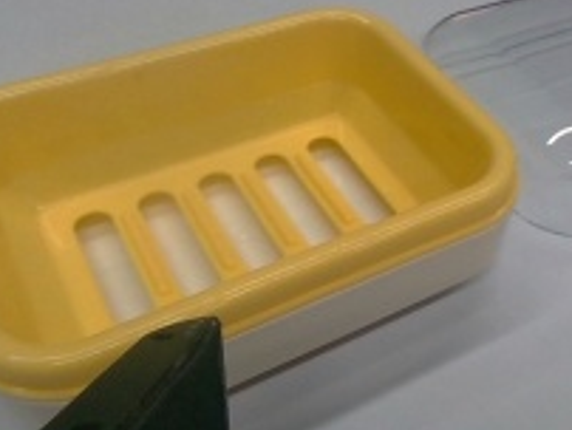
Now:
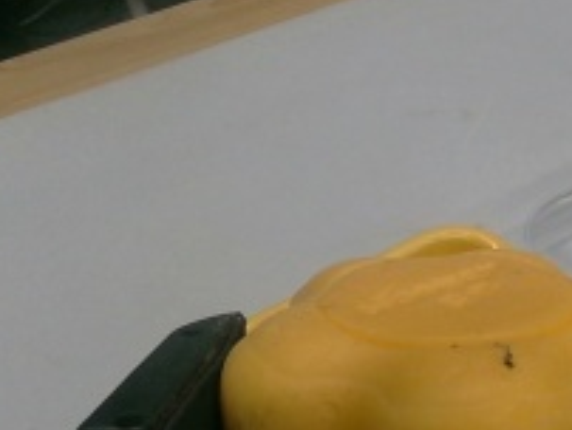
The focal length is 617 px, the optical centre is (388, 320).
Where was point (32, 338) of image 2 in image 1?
out of view
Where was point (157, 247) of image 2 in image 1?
[35, 49]
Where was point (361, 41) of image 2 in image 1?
out of view
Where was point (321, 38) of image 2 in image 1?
out of view
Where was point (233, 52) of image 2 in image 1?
out of view
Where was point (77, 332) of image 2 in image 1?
out of view
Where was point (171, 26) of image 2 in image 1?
out of view
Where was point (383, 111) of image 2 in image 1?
out of view
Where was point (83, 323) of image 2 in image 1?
out of view
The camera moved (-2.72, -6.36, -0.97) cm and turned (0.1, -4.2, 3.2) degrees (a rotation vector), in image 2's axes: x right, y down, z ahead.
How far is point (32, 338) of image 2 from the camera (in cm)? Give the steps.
Same point in image 1: out of view, so can't triangulate
Depth by eye ≈ 22.0 cm
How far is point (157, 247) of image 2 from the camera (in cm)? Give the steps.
Same point in image 1: (35, 49)
Lens distortion: small
With the camera's turn undone = (35, 49) rotated by (-0.1, 4.2, -3.2) degrees = (79, 79)
Shift in y = 79 - 247 = -168 px
Pixels from centre = 79 - 320 = -241 px
Depth = (focal length · move down - pixels from centre · move ahead) / shift = (617 · (-6.36) - (-241) · (-0.97)) / (-168) = (-3924.12 - 233.77) / (-168) = -4157.89 / (-168) = 24.7 cm
